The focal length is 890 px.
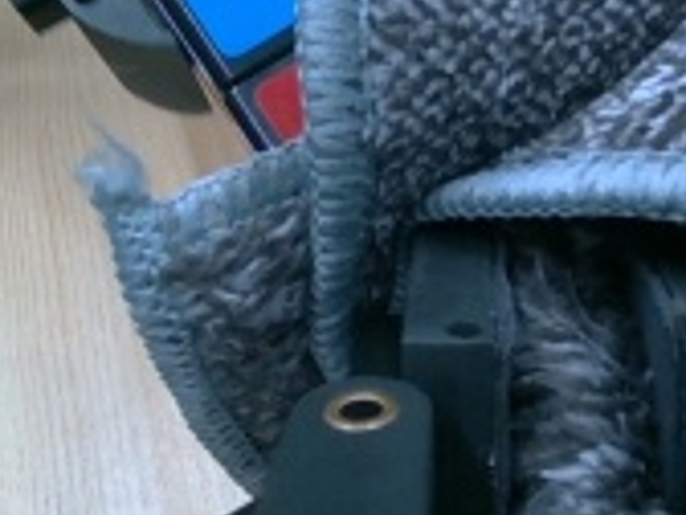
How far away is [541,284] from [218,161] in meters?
0.18

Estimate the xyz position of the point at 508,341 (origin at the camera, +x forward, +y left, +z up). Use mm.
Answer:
(81, -15, -8)

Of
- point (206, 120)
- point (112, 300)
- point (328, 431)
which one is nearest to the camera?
point (328, 431)

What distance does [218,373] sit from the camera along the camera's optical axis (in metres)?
0.10

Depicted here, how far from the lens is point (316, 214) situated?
3.48 inches

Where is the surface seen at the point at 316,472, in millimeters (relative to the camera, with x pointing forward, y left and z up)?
(65, 2, -15)

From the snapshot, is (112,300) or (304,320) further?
(112,300)

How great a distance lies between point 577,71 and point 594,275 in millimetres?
21

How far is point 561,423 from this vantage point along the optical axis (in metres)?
0.08

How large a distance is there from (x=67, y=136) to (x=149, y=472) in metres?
0.12

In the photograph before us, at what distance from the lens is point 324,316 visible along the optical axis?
0.09 metres

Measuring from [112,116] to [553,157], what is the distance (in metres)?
0.23

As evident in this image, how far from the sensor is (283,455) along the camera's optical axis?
0.07m

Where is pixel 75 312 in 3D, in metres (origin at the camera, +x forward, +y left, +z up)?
(0.234, 0.065, -0.013)

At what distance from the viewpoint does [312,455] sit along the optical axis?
66 millimetres

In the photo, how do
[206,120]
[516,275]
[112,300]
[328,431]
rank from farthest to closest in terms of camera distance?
1. [206,120]
2. [112,300]
3. [516,275]
4. [328,431]

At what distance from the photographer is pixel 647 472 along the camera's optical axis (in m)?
0.08

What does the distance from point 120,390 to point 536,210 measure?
0.509 ft

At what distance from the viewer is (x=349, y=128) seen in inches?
3.31

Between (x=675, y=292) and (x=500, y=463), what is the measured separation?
0.072 ft

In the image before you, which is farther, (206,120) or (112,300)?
(206,120)

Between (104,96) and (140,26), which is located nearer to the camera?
(140,26)

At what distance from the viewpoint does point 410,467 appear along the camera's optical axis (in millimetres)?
64
